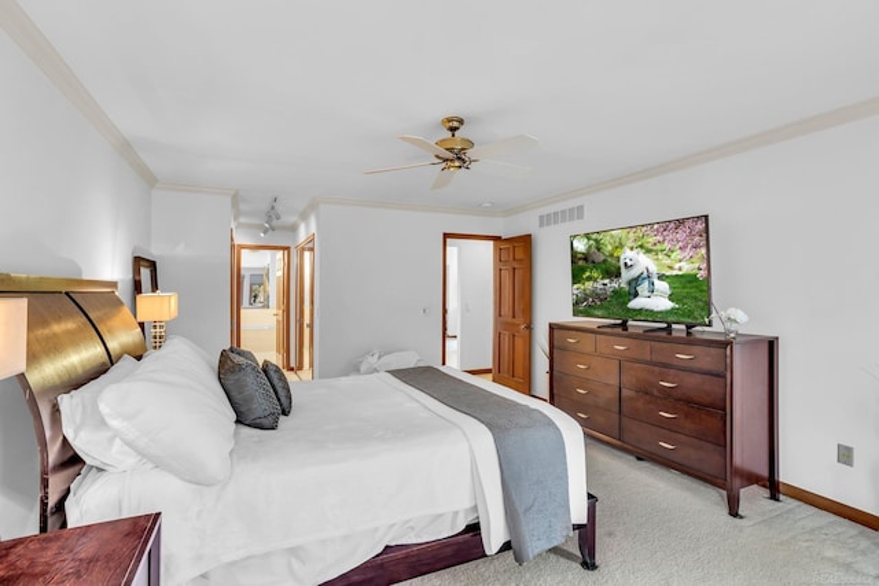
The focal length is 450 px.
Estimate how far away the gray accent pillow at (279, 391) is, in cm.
252.3
